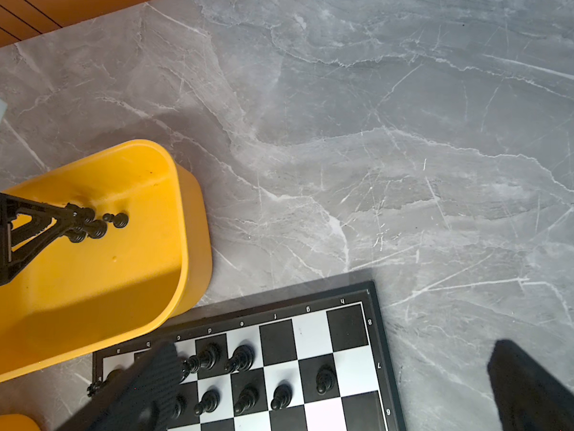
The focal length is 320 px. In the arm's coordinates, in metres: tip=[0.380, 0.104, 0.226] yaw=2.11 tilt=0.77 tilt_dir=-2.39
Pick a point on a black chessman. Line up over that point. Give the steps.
Black chessman: pixel (240, 362)
Going straight down, the gripper lands at: (374, 301)
Offset right in the picture: about -0.112 m
Offset up in the picture: about -0.045 m
Picture right, in the arm's axes = (cos(yaw), sin(yaw)) = (cos(2.11), sin(2.11)) = (-0.513, 0.858)
Picture up, in the arm's axes = (-sin(yaw), cos(yaw)) = (-0.858, -0.513)
Move = offset right * picture right + offset up * picture up = -0.112 * (-0.513, 0.858) + (-0.045) * (-0.858, -0.513) = (0.096, -0.073) m
New position = tip + move = (0.380, 0.104) + (0.096, -0.073) = (0.476, 0.031) m
Length of the move = sqrt(0.096^2 + (-0.073)^2) = 0.121 m
Lined up to begin with (within 0.02 m)? 0.121 >= 0.02, so no
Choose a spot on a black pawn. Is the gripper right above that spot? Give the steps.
Black pawn: pixel (284, 392)
Going straight down, the gripper lands at: (374, 301)
Offset right in the picture: about -0.076 m
Offset up in the picture: about -0.067 m
Picture right, in the arm's axes = (cos(yaw), sin(yaw)) = (cos(2.11), sin(2.11)) = (-0.513, 0.858)
Picture up, in the arm's axes = (-sin(yaw), cos(yaw)) = (-0.858, -0.513)
Move = offset right * picture right + offset up * picture up = -0.076 * (-0.513, 0.858) + (-0.067) * (-0.858, -0.513) = (0.096, -0.031) m
New position = tip + move = (0.380, 0.104) + (0.096, -0.031) = (0.476, 0.073) m
Length of the move = sqrt(0.096^2 + (-0.031)^2) = 0.101 m
Lined up (within 0.02 m)? 0.101 >= 0.02, so no
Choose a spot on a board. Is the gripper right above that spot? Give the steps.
Board: pixel (339, 429)
Going straight down, the gripper lands at: (374, 301)
Offset right in the picture: about -0.032 m
Offset up in the picture: about -0.092 m
Picture right, in the arm's axes = (cos(yaw), sin(yaw)) = (cos(2.11), sin(2.11)) = (-0.513, 0.858)
Picture up, in the arm's axes = (-sin(yaw), cos(yaw)) = (-0.858, -0.513)
Move = offset right * picture right + offset up * picture up = -0.032 * (-0.513, 0.858) + (-0.092) * (-0.858, -0.513) = (0.095, 0.020) m
New position = tip + move = (0.380, 0.104) + (0.095, 0.020) = (0.475, 0.124) m
Length of the move = sqrt(0.095^2 + 0.020^2) = 0.097 m
Lined up (within 0.02 m)? 0.097 >= 0.02, so no
